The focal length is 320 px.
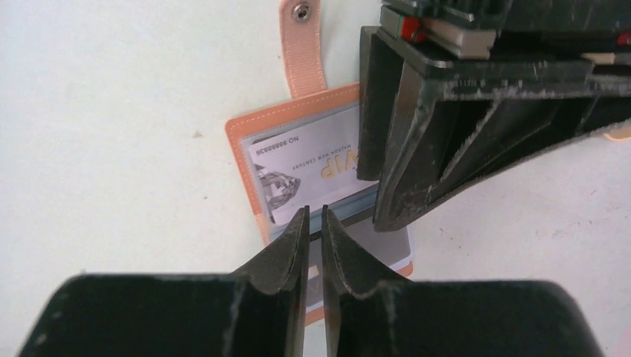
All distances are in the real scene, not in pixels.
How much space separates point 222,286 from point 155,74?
156 millimetres

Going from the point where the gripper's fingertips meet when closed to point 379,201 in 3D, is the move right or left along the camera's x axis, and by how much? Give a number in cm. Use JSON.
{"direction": "right", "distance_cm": 2.8}

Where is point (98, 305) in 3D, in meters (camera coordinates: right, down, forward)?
(-0.021, 0.012, 0.031)

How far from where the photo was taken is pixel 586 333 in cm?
3.0

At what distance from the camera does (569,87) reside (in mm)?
96

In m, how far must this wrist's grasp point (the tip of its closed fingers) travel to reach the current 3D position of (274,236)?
0.059

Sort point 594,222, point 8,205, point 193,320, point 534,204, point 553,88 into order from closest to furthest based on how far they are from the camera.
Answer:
point 193,320
point 553,88
point 8,205
point 534,204
point 594,222

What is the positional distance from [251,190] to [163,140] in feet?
0.173

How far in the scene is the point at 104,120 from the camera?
0.508 feet

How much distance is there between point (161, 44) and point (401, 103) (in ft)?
0.391

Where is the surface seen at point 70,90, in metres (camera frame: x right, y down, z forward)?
(-0.115, -0.041, 0.147)

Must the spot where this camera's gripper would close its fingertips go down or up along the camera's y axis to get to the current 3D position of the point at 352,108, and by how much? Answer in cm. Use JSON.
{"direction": "up", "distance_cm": 5.8}

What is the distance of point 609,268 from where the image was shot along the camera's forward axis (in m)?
0.378

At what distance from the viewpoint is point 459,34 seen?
0.280 feet

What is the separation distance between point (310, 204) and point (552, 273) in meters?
0.303

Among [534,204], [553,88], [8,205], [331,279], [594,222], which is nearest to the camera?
[331,279]

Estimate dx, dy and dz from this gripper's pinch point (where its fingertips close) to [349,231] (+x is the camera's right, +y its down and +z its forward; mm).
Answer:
(22, 18, 61)

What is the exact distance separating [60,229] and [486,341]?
0.199 metres

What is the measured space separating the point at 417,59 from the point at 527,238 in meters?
0.284

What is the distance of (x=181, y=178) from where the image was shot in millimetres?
176

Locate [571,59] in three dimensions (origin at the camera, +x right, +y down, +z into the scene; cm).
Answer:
(7.6, -3.6, 9.6)

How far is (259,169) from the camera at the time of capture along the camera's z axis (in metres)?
0.179

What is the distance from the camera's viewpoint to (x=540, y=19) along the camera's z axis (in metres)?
0.088

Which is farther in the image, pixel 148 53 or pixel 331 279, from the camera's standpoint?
pixel 148 53

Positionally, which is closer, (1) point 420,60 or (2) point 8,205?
(1) point 420,60

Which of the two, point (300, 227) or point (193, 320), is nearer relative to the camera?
point (193, 320)

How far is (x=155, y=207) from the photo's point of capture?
176mm
